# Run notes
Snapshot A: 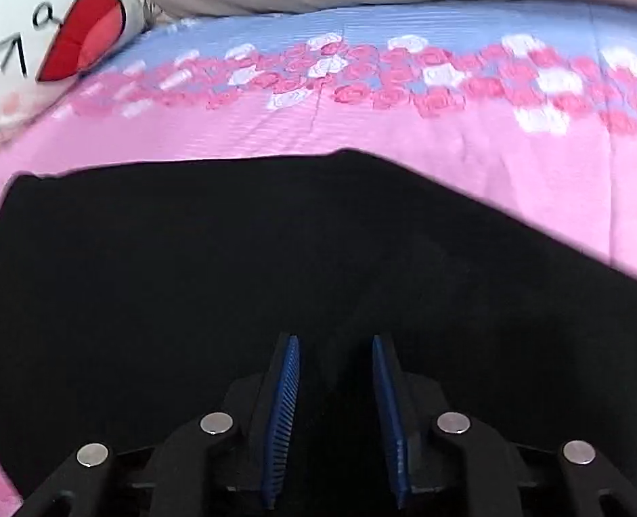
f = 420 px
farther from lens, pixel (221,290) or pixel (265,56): pixel (265,56)
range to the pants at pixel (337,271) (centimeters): 17
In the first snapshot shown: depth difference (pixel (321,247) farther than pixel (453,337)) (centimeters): 4
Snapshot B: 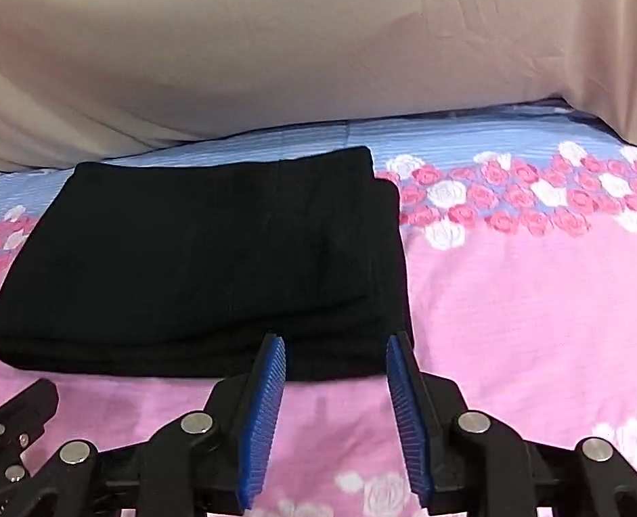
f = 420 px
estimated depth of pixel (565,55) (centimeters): 34
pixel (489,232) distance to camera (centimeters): 32
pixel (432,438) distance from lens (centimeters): 7
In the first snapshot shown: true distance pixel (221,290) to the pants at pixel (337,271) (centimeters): 5
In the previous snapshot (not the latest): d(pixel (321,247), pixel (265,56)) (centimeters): 30
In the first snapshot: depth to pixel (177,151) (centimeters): 31
